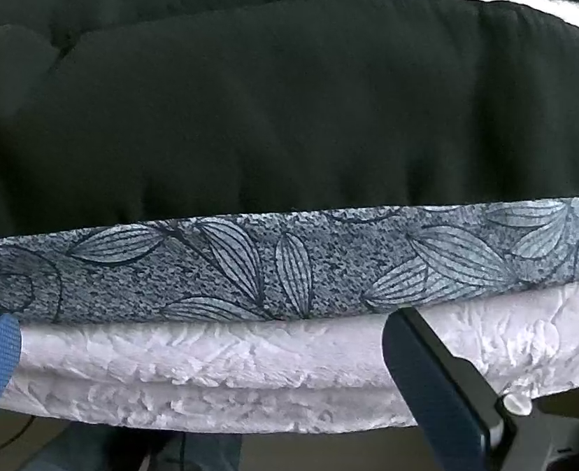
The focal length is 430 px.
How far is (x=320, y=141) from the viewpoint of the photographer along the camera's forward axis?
198 millimetres

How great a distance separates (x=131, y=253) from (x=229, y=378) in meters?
0.081

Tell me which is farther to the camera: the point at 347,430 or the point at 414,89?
the point at 347,430

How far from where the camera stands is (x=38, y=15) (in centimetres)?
21.3

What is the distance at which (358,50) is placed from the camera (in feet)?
0.633

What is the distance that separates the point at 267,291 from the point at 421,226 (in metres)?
0.085

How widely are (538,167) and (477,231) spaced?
5.3 cm

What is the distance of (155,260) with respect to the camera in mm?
201

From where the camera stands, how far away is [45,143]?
0.560 ft

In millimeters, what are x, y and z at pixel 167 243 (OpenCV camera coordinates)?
(-58, 4, 198)

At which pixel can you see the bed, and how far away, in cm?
[211,364], 21.1 cm

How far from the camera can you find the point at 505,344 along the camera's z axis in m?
0.225

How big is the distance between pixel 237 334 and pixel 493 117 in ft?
0.582

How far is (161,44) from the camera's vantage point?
181mm

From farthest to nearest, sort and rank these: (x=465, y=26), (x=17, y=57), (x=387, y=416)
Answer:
(x=387, y=416), (x=465, y=26), (x=17, y=57)

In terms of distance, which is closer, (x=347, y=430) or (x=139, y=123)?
(x=139, y=123)

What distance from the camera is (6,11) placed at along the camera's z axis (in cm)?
20.9

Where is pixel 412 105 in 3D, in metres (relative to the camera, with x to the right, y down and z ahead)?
(0.064, -0.063, 0.204)
